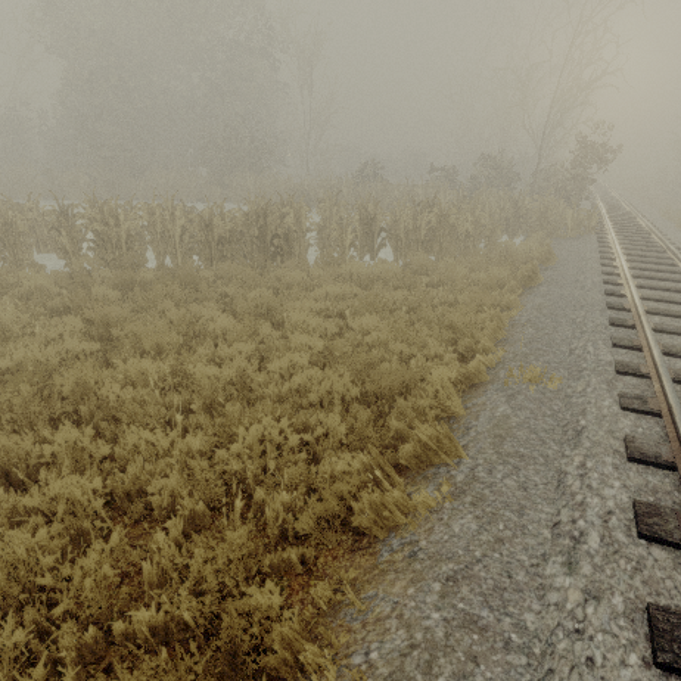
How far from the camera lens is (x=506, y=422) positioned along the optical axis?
4.99 metres

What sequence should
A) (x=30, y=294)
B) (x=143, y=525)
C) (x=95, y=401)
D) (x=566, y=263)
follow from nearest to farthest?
(x=143, y=525)
(x=95, y=401)
(x=30, y=294)
(x=566, y=263)

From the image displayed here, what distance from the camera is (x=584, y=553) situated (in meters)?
3.11

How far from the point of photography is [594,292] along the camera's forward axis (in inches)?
371

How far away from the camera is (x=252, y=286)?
1044cm

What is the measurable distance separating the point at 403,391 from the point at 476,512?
8.97 feet

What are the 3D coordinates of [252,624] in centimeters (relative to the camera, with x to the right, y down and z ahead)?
(-57, 189, 310)

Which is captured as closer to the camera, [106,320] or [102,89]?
[106,320]

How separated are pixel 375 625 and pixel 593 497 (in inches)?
81.2

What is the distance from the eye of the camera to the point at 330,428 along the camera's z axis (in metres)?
5.04

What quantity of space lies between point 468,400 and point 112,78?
97.3ft

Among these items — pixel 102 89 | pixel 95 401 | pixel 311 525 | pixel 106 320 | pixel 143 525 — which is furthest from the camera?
pixel 102 89

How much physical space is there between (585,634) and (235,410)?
150 inches

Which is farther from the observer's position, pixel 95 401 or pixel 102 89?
pixel 102 89

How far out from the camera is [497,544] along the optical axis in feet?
11.0

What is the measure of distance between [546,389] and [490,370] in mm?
1052

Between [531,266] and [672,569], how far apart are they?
9101 mm

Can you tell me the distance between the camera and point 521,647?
260 centimetres

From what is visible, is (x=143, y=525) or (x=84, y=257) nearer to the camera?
(x=143, y=525)

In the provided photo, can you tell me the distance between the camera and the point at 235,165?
31.0m

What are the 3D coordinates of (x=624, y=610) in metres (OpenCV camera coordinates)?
(1.74, 1.66, 2.63)
